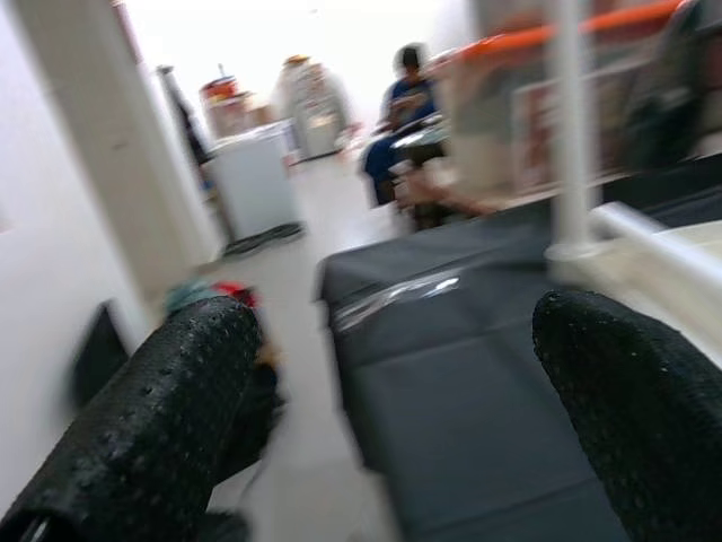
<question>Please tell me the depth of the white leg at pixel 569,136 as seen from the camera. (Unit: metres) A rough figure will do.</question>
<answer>~0.48 m.</answer>
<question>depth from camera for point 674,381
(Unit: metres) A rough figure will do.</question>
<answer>~0.06 m.</answer>
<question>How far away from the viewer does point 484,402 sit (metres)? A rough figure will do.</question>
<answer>~0.36 m.</answer>
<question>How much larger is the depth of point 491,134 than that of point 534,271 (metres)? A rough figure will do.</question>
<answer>~0.29 m.</answer>
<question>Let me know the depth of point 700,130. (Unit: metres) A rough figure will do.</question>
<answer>~0.84 m.</answer>
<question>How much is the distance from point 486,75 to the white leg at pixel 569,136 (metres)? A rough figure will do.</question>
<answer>~0.36 m.</answer>
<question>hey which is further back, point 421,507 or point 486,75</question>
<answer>Point 486,75.</answer>
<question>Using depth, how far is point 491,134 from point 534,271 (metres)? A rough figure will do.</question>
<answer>~0.38 m.</answer>
